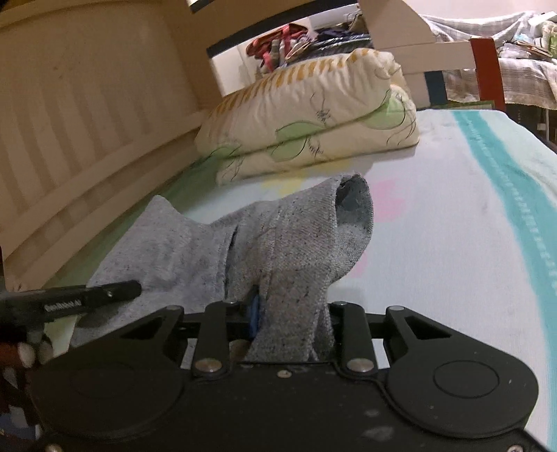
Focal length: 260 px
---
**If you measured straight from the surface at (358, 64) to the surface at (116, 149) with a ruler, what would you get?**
96.3 cm

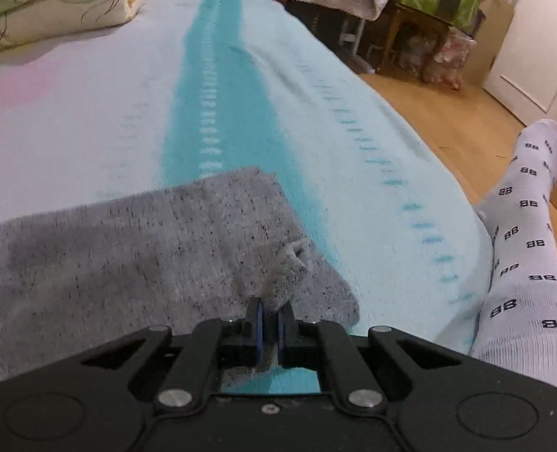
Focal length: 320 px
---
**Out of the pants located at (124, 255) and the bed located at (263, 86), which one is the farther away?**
The bed

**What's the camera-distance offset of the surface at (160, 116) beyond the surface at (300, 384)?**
15.4 cm

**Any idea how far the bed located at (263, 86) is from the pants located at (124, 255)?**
28.2 cm

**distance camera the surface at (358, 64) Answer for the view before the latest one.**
52.4 cm

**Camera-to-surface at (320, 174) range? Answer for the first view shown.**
63.6 cm

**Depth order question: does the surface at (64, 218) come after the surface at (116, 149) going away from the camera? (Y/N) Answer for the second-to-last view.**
N

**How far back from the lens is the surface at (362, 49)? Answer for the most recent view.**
162.9 cm

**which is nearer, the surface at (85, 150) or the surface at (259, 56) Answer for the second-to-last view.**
The surface at (85, 150)

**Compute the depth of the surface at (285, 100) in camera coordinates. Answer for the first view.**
64.9 cm

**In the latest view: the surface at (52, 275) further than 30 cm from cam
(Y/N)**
N

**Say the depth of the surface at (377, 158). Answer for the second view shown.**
30.6 cm

